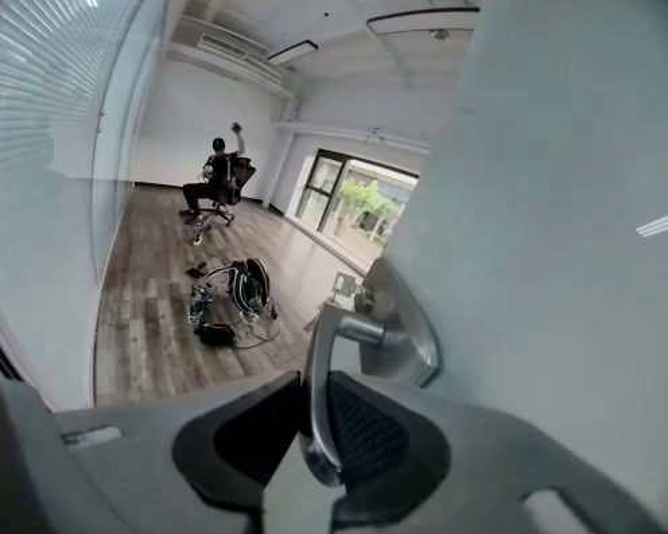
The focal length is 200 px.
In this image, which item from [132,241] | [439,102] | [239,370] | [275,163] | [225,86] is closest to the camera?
[239,370]

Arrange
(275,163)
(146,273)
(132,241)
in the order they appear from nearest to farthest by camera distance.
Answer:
(146,273) < (132,241) < (275,163)

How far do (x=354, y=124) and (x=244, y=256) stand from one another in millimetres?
3036

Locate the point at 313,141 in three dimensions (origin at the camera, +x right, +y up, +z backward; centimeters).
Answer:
(-43.3, 285.2, -420.7)

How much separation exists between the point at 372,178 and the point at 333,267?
1.863 metres

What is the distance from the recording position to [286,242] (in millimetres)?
3285

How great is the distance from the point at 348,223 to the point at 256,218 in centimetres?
181.8

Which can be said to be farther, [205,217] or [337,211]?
[337,211]

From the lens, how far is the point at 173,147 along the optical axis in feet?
9.857

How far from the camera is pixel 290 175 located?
463.1 centimetres

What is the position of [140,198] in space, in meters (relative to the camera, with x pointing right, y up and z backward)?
(-3.201, 1.174, -2.475)

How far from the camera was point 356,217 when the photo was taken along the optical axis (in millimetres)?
3853

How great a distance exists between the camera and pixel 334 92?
3.587m

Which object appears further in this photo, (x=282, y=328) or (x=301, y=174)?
(x=301, y=174)

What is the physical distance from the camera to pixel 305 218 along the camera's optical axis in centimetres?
468.0

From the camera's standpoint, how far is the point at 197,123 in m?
3.112

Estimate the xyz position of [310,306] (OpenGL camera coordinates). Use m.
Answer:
(-0.234, -0.394, -2.018)

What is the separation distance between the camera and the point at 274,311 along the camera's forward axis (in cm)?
168.4

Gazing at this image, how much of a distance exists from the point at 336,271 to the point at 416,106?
282.0 centimetres

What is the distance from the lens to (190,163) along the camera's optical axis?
133.70 inches

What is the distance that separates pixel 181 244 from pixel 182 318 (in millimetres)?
1184

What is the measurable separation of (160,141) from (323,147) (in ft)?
11.018
